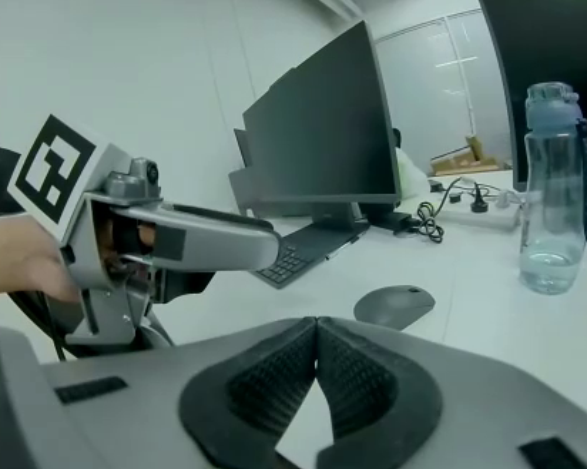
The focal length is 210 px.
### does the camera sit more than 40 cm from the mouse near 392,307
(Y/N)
N

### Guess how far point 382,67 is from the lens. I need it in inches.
Approximately 84.0 in.

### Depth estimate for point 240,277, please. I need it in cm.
The camera is 49.8 cm from point 240,277.

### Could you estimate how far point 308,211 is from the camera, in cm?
Looks like 81.2 cm.

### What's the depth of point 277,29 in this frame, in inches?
Depth: 60.1 in.

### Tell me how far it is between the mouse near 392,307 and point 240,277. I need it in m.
My estimate is 0.349 m.

